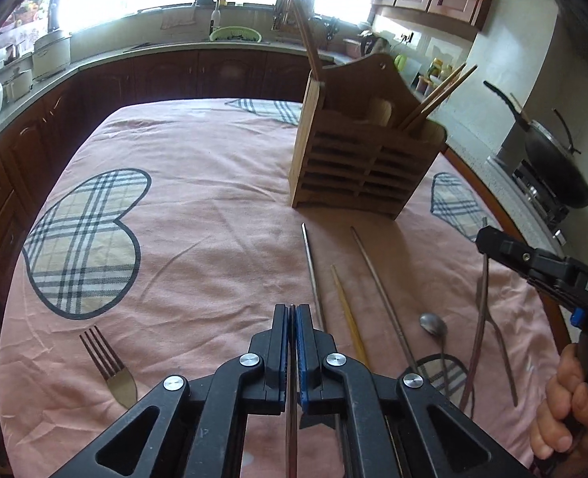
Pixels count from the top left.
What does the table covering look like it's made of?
It looks like it's made of fabric.

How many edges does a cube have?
12 edges

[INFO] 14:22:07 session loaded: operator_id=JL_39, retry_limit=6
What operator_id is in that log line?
JL_39

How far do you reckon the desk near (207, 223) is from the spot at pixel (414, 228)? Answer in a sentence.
Between the desk near (207, 223) and the spot at pixel (414, 228), the distance is 26.9 centimetres.

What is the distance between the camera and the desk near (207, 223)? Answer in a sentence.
The camera is separated from the desk near (207, 223) by 24.7 centimetres.

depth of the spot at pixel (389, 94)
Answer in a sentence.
Looking through the camera, the spot at pixel (389, 94) is about 24.3 centimetres away.

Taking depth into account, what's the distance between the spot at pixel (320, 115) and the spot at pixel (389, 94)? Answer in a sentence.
The estimated distance from the spot at pixel (389, 94) to the spot at pixel (320, 115) is 11.4 centimetres.

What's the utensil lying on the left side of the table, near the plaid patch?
a fork

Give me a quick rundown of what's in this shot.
It's a kitchen with a table covered by a pinkish cloth that has blue plaid patches, and several utensils are laid out on it. A wooden block stands toward the back of the table, with dark cabinets and a counter behind it. A black gripper pokes in from the bottom, and a hand holding a dark tool is at the right edge.

